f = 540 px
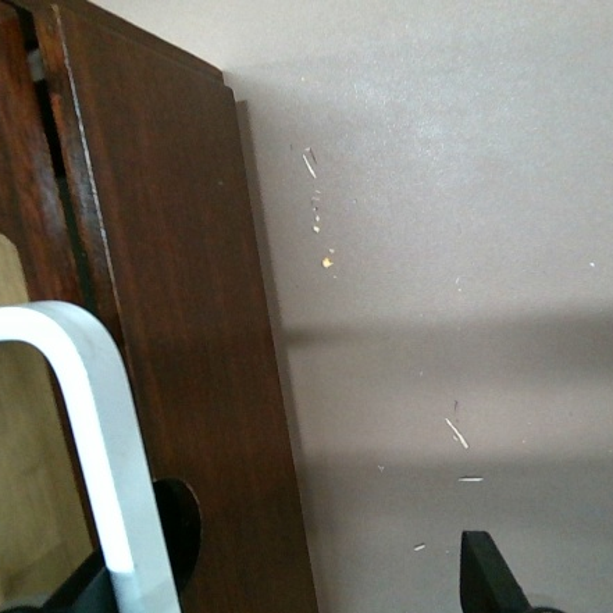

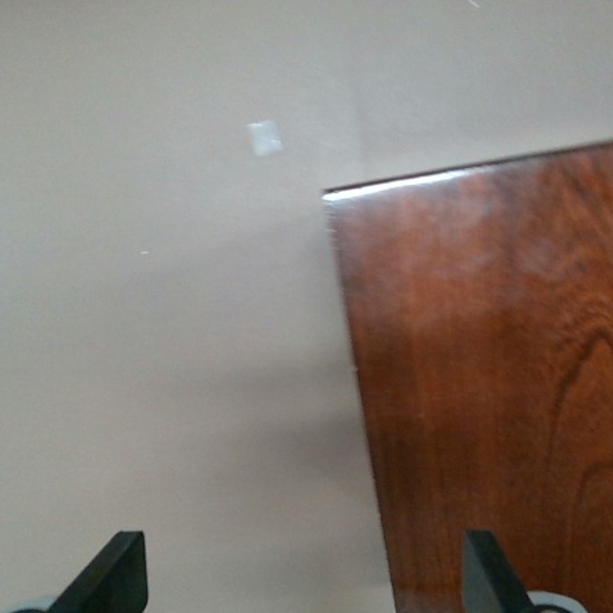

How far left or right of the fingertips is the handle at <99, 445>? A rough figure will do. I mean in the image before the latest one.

4 centimeters to the left.

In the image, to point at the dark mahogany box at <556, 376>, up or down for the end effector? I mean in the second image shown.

Up.

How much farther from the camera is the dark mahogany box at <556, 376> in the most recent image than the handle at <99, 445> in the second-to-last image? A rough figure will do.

23 centimeters.

